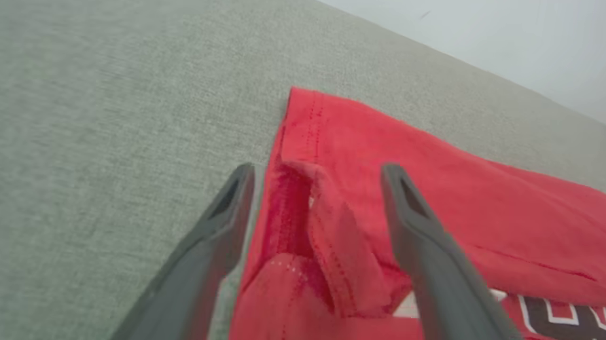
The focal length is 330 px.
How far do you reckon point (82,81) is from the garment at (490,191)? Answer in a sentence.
That's roughly 22.4 cm.
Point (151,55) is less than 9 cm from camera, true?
Nope
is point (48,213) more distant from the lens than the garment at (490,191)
Nope
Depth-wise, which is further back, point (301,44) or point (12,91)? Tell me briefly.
Point (301,44), by depth.
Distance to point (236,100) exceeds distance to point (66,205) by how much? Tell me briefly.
6.1 cm more distance.
